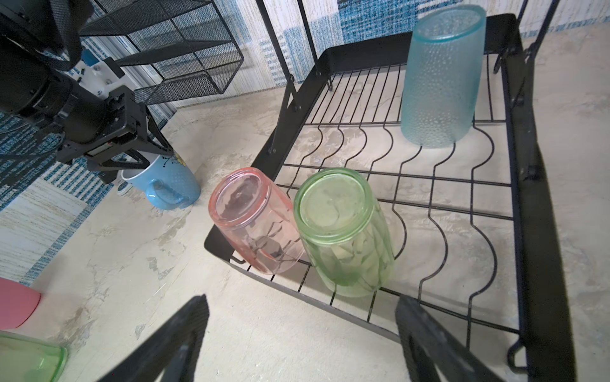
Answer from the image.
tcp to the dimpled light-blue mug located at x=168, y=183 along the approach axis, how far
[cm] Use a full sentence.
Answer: The approach depth from the fingertips to the dimpled light-blue mug located at x=168, y=183 is about 25.4 cm.
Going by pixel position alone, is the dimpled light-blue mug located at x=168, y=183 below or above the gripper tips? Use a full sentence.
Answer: In the picture, the dimpled light-blue mug located at x=168, y=183 is above the gripper tips.
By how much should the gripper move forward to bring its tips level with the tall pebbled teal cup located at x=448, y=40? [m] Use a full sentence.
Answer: The tall pebbled teal cup located at x=448, y=40 lies ahead of the gripper tips, along the gripper axis, by 0.166 m.
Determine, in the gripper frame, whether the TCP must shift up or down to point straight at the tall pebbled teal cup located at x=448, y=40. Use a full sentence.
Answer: In the gripper frame, the vertical direction toward the tall pebbled teal cup located at x=448, y=40 is up.
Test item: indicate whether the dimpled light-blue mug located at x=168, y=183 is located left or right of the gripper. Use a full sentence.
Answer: Relative to the end effector, the dimpled light-blue mug located at x=168, y=183 falls on the left.
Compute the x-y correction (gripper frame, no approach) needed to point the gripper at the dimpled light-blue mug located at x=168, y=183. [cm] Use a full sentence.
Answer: The alignment correction needed for the dimpled light-blue mug located at x=168, y=183 in the end effector's frame is 22.1 cm to the left and 6.2 cm down.
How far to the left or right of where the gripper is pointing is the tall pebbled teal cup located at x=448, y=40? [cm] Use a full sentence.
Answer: For the fingers to line up with the tall pebbled teal cup located at x=448, y=40, the hand should shift 13.0 cm to the right.
